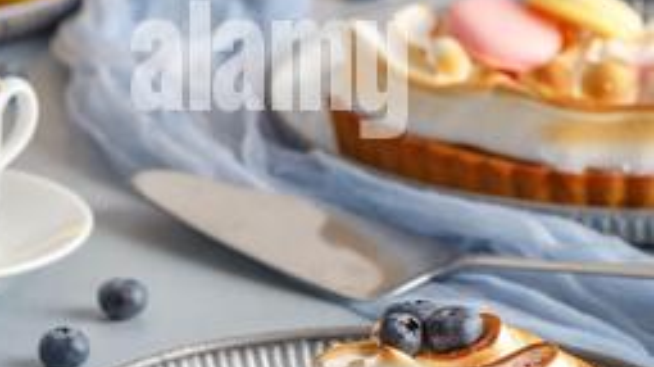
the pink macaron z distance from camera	5 feet
